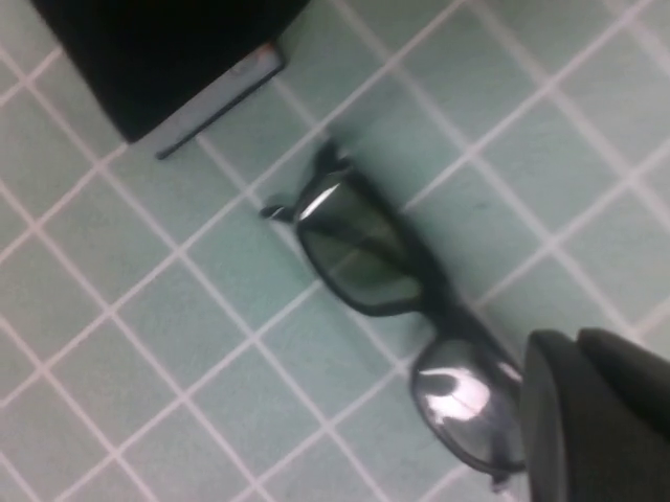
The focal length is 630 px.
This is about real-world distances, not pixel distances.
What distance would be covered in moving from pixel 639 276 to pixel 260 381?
0.166 metres

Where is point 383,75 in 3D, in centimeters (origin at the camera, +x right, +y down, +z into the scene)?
(2.1, -7.8, 26.1)

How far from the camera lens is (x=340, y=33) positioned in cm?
26.2

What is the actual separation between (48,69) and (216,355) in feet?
0.463

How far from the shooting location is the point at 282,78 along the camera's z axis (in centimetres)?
26.3

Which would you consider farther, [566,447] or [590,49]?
[590,49]

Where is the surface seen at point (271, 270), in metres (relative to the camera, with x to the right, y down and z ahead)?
(-0.026, 0.002, 0.267)

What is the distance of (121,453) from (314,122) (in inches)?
6.59

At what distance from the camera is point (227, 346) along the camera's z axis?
277 mm

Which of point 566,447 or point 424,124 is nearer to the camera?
point 566,447

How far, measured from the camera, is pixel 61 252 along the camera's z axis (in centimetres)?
27.6

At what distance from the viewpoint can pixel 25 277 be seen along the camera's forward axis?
27.8 cm

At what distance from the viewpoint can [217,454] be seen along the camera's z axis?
281 mm

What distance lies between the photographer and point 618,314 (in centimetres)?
26.7

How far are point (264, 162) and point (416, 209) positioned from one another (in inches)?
2.63

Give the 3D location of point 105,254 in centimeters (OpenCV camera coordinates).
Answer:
(-9.8, -0.4, 27.5)

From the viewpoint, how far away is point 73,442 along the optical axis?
0.285 m

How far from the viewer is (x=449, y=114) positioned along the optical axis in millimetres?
261

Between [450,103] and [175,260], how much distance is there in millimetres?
133

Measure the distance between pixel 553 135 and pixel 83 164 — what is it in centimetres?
19.8

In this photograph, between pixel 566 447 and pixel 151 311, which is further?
pixel 151 311
